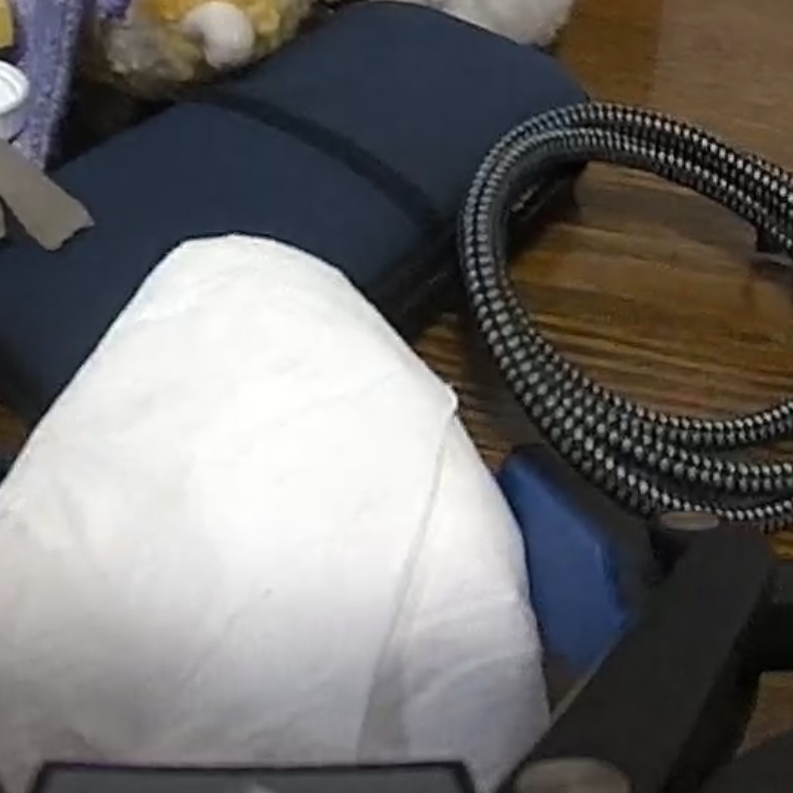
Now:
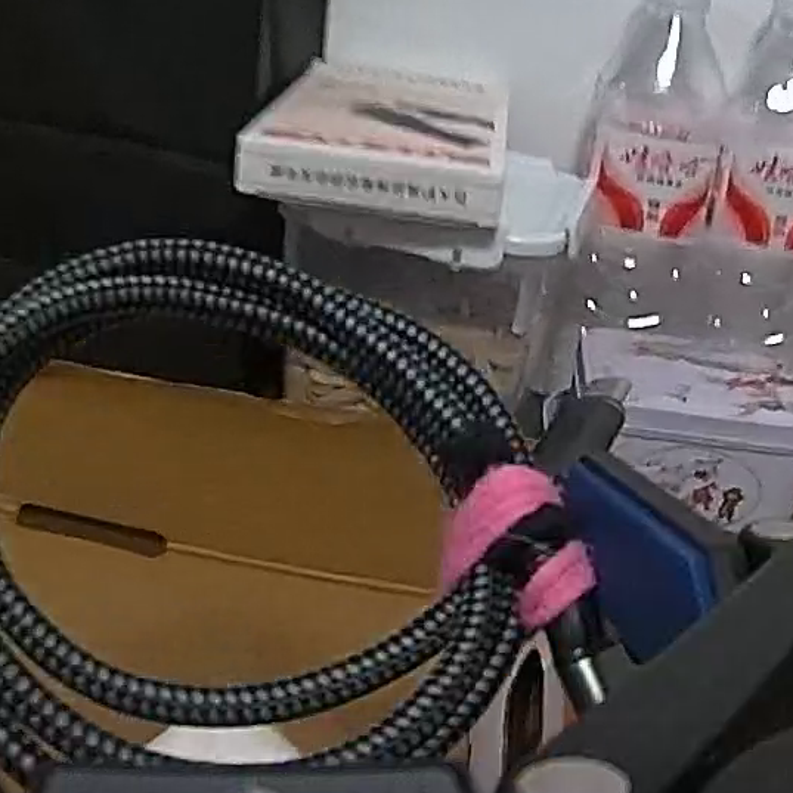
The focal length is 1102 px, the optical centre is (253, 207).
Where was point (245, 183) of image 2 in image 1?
out of view
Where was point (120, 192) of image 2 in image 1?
out of view
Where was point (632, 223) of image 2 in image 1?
out of view
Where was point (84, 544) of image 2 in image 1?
out of view
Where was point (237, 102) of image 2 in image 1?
out of view
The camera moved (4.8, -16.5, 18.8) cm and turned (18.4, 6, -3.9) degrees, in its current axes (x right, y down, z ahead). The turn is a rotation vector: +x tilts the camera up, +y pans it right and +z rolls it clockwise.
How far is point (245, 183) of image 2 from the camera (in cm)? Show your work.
Match in image 1: out of view, so can't triangulate
Estimated depth ≈ 40.3 cm
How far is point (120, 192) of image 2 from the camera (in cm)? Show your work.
Match in image 1: out of view, so can't triangulate
Estimated depth ≈ 47.0 cm
